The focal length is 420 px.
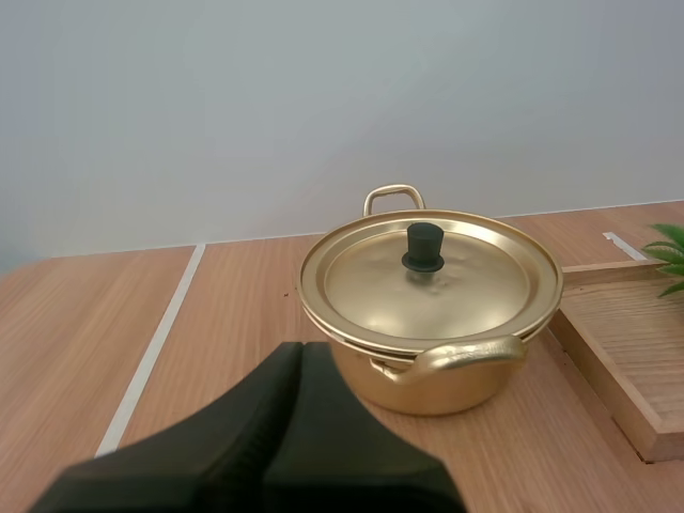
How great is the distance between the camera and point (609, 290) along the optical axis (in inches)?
13.53

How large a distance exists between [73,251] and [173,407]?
0.301m

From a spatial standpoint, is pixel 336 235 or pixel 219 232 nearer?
pixel 336 235

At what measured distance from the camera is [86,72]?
14.81 inches

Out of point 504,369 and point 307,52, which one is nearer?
point 504,369

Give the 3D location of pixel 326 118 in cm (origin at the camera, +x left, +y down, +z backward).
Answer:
(2.3, -13.7, -41.4)

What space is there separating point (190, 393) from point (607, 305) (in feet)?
1.062

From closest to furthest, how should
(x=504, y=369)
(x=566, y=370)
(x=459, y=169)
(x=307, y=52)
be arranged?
(x=504, y=369) < (x=566, y=370) < (x=307, y=52) < (x=459, y=169)

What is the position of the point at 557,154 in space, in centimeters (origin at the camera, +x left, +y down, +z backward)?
(-22.8, -11.1, -45.3)

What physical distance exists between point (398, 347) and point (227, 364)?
6.19 inches

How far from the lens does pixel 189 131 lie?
0.412 metres

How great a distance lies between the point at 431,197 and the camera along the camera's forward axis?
1.542 ft

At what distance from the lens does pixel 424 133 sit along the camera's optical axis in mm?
430

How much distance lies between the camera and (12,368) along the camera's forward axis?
0.322m

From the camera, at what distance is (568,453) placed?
232 millimetres

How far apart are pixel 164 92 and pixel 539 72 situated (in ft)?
1.190

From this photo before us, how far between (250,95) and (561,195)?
0.361m

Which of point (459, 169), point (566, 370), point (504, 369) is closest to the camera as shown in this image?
point (504, 369)

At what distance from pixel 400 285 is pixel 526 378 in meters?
0.113

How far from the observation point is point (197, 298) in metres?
0.388

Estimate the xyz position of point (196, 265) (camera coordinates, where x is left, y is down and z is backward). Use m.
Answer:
(0.163, 0.011, -0.440)

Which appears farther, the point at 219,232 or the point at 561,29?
the point at 219,232

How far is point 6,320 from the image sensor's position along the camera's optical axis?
1.241 feet
